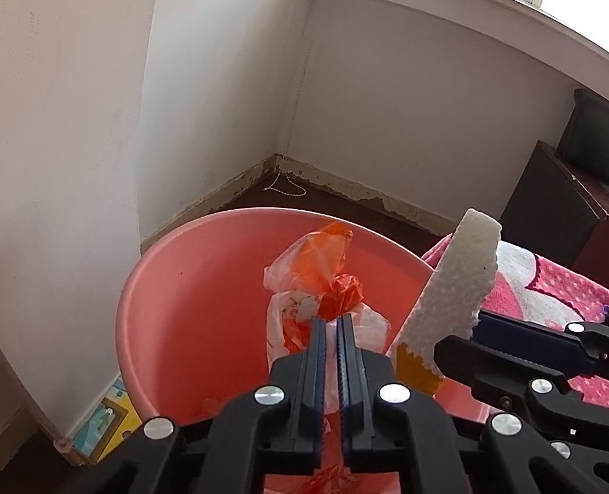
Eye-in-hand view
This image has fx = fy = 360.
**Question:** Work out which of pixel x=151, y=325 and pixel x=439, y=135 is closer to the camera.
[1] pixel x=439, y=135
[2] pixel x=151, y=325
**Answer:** [2]

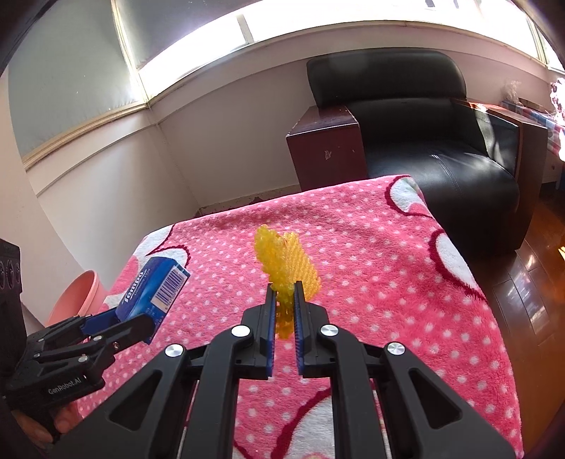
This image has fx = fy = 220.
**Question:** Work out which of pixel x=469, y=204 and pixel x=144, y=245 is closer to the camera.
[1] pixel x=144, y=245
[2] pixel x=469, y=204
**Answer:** [1]

